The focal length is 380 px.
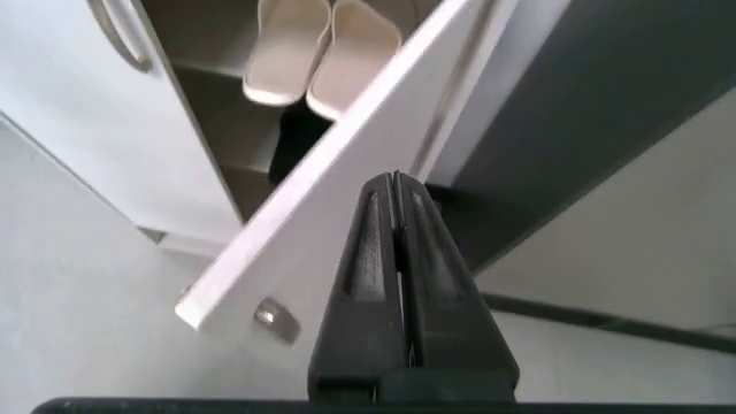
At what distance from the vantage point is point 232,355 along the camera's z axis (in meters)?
0.785

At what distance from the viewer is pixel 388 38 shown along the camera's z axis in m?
0.439

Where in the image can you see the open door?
[345, 196]

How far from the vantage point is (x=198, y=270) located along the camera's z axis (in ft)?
2.834

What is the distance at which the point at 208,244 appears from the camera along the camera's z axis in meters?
0.883

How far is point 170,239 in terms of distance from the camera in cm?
90.3

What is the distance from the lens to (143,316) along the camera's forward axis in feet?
2.633

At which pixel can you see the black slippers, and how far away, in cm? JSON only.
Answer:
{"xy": [297, 144], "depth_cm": 63.8}

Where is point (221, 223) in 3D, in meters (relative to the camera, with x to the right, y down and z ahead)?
(-0.291, 0.036, 0.758)

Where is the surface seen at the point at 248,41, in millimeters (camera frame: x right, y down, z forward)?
(-146, -205, 470)

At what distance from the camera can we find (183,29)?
0.482 meters

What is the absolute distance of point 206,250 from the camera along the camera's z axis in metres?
0.877
